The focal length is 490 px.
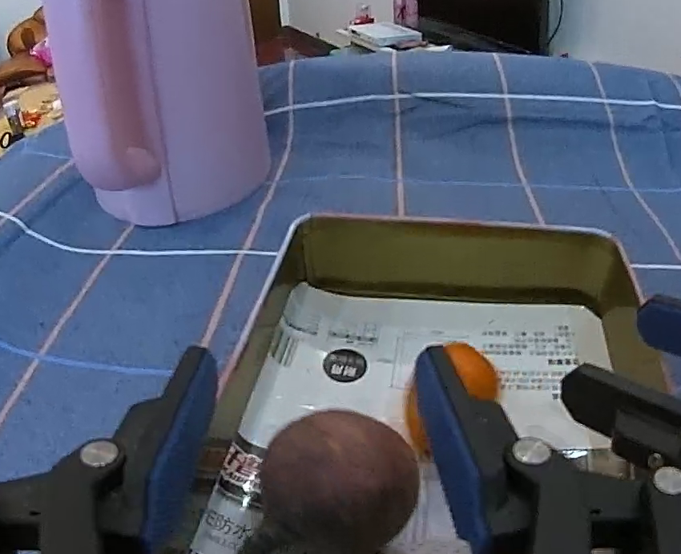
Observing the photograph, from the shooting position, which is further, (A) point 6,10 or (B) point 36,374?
(A) point 6,10

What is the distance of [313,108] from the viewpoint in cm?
38.8

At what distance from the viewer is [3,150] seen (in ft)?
4.39

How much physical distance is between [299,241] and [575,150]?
0.827 ft

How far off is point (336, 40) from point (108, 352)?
348.3 cm

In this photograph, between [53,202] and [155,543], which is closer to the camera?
[155,543]

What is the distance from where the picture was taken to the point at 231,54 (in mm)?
282

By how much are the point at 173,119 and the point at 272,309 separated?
148 millimetres

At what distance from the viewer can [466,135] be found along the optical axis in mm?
359

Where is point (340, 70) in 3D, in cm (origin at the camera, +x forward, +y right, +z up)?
(38.8, 0.2, 17.3)

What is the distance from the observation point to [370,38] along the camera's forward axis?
1959 mm

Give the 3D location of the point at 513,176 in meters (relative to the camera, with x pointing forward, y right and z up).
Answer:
(0.334, 0.126, 0.070)

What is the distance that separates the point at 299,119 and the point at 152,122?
154mm

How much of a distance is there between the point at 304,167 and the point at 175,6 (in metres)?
0.16

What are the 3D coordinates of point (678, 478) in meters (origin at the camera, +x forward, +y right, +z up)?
(0.067, 0.060, -0.037)

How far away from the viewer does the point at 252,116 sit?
32.4cm

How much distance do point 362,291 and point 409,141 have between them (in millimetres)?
168

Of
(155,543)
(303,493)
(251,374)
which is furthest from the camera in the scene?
(251,374)

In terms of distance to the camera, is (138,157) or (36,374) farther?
(138,157)

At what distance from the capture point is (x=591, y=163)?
1.105 feet

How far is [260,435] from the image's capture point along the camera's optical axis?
17.6 centimetres

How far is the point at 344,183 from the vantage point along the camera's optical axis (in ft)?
1.10

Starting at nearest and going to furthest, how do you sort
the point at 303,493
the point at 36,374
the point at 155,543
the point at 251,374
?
the point at 155,543 < the point at 303,493 < the point at 251,374 < the point at 36,374
